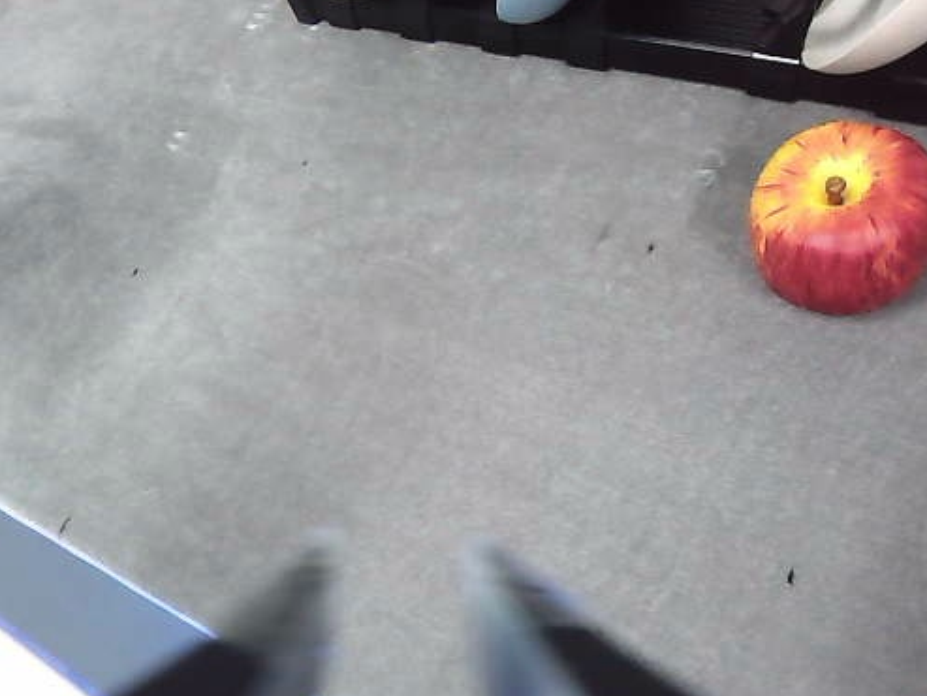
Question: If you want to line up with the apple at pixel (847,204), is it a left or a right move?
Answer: right

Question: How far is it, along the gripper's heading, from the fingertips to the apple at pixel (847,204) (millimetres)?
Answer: 211

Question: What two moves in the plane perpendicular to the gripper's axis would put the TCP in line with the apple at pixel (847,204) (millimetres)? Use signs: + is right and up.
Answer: 168, 24

